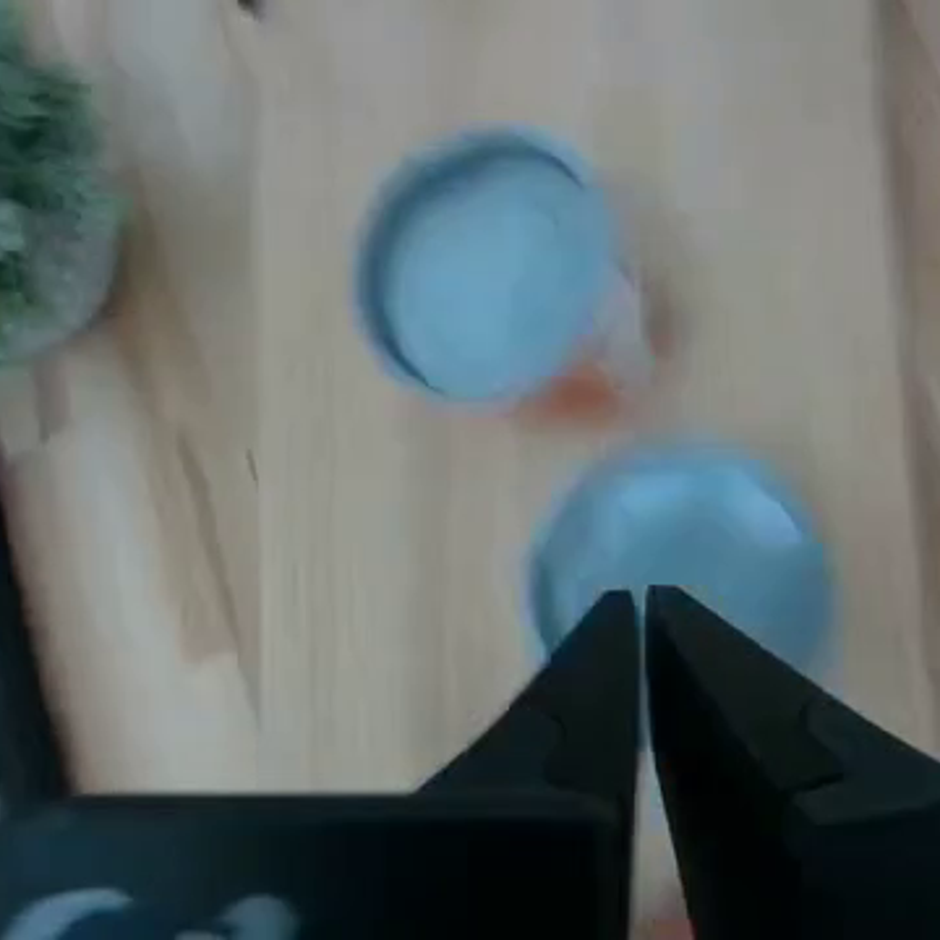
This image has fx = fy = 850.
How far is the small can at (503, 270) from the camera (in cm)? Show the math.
Physical size: about 6.7 cm
Edges: (503, 129), (503, 408)
Size in pixels = 408 - 129 = 279 px
Depth = focal length * physical size / size in pixels = 850 * 6.7 / 279 = 20.4 cm
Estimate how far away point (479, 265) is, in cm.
19.9
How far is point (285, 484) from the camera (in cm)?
26.6
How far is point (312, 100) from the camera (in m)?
0.27
